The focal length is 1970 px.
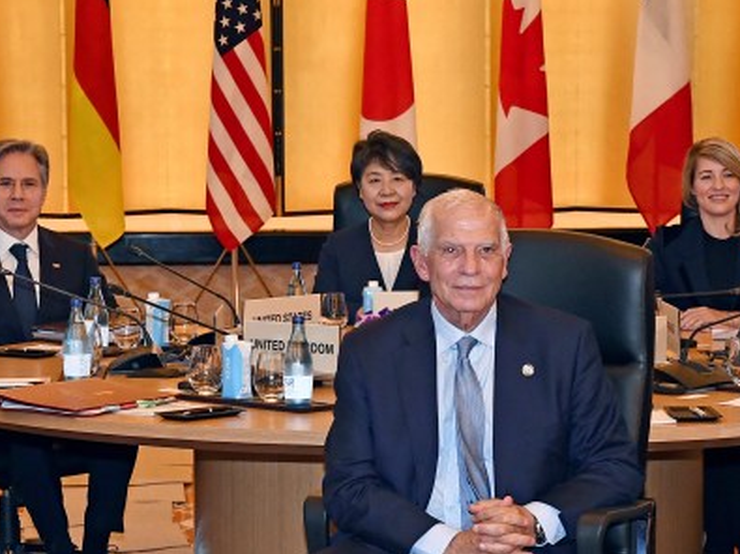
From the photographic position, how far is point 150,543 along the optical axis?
6.46m

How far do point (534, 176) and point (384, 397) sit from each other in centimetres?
468

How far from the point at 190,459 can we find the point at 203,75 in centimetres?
174

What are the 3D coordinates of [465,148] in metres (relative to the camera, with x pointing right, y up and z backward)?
(0.44, 0.59, -9.07)

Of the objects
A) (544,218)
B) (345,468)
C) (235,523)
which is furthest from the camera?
(544,218)

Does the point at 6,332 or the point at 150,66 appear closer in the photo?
the point at 6,332

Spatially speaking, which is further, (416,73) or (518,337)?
(416,73)

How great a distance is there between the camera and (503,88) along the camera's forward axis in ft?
27.5

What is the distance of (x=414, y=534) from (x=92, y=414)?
999 mm

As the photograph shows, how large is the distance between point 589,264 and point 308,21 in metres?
5.02

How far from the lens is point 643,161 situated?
8318 millimetres

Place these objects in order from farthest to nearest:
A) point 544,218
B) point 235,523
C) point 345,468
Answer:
1. point 544,218
2. point 235,523
3. point 345,468

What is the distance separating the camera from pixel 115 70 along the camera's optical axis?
8550 millimetres

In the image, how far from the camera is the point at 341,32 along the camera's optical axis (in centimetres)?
888

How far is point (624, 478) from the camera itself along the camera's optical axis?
3708 mm

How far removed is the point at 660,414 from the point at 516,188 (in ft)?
13.3

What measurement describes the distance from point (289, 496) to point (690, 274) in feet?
5.49

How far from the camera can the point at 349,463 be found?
3710 millimetres

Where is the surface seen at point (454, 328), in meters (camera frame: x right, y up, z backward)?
(0.16, -0.10, -3.81)

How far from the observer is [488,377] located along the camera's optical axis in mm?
3781

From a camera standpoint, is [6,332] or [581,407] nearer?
[581,407]

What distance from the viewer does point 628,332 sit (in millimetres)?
3910

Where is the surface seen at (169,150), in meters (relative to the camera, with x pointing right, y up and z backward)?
(-0.88, 0.56, -8.72)
